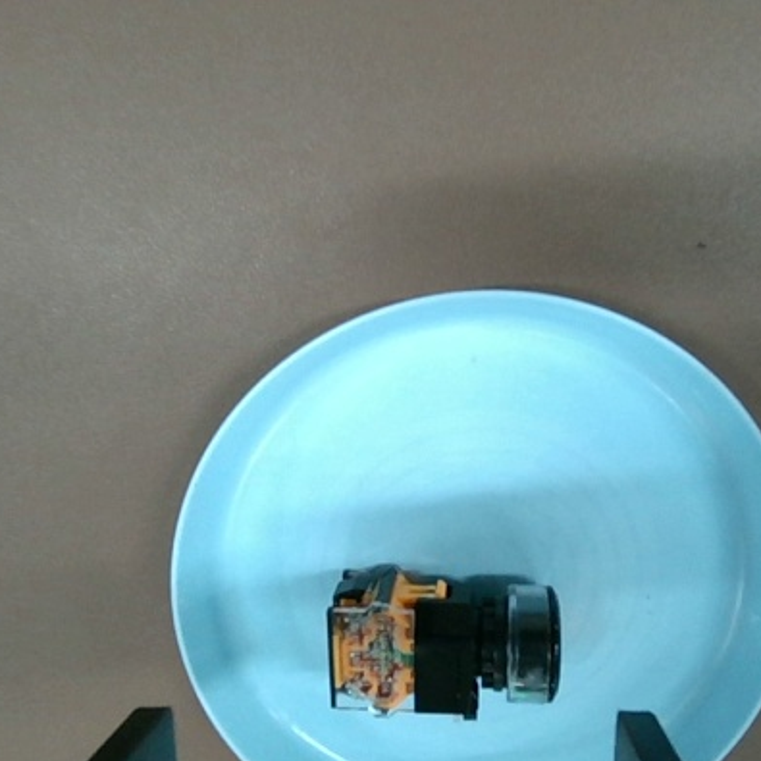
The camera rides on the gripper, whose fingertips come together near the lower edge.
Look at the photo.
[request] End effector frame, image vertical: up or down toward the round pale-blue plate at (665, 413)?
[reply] It has to go up to point at the round pale-blue plate at (665, 413).
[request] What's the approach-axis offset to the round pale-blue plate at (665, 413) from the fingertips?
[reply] 2.3 inches more.
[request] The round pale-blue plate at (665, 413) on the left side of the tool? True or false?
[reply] false
